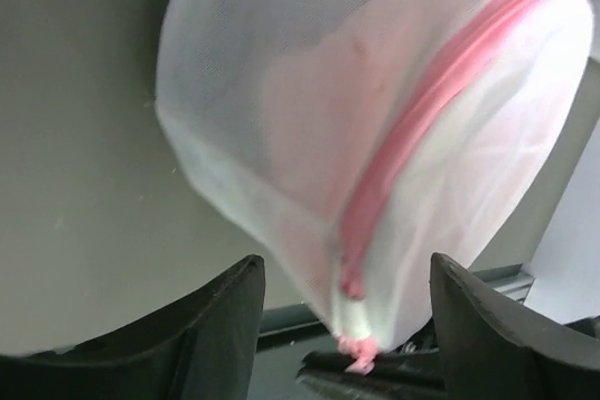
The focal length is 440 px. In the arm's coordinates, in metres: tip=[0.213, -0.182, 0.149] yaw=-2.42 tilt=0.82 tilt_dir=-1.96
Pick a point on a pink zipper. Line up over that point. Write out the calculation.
Pink zipper: at (462, 59)
Where the gripper would land: (345, 263)
Gap right in the picture ≈ 0.036 m
Gap up in the picture ≈ 0.065 m
Picture right, in the arm's axes = (cos(yaw), sin(yaw)) = (cos(-2.42), sin(-2.42)) = (-0.751, -0.661)
Picture up, in the arm's axes = (-sin(yaw), cos(yaw)) = (0.661, -0.751)
Move = gap right · picture right + gap up · picture up = 0.036 · (-0.751, -0.661) + 0.065 · (0.661, -0.751) = (0.016, -0.073) m
Goal = tip + move = (0.213, -0.182) + (0.016, -0.073) = (0.229, -0.255) m
Length of the move = √(0.016² + (-0.073)²) = 0.075 m
Lined up to begin with (within 0.02 m)? 0.075 ≥ 0.02, so no
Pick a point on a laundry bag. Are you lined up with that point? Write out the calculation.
Laundry bag: at (365, 93)
Where the gripper would land: (345, 263)
Gap right in the picture ≈ 0.021 m
Gap up in the picture ≈ 0.052 m
Picture right, in the arm's axes = (cos(yaw), sin(yaw)) = (cos(-2.42), sin(-2.42)) = (-0.751, -0.661)
Picture up, in the arm's axes = (-sin(yaw), cos(yaw)) = (0.661, -0.751)
Move = gap right · picture right + gap up · picture up = 0.021 · (-0.751, -0.661) + 0.052 · (0.661, -0.751) = (0.019, -0.053) m
Goal = tip + move = (0.213, -0.182) + (0.019, -0.053) = (0.232, -0.235) m
Length of the move = √(0.019² + (-0.053)²) = 0.056 m
Lined up (within 0.02 m)? 0.056 ≥ 0.02, so no
